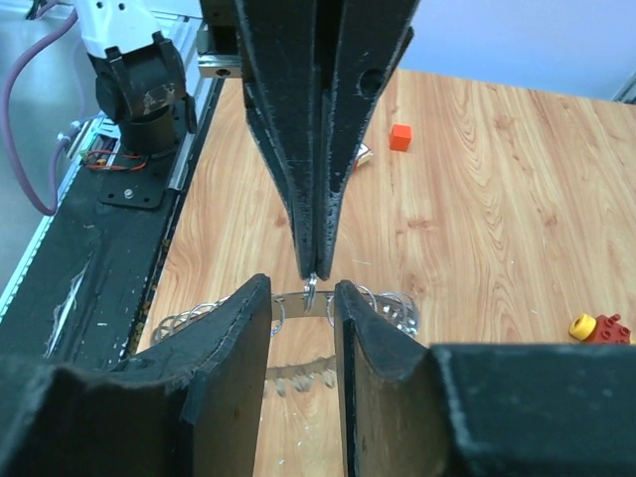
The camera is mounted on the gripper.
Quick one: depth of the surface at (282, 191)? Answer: 179 millimeters
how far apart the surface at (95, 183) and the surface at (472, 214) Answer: 461 millimeters
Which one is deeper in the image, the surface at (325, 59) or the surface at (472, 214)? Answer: The surface at (472, 214)
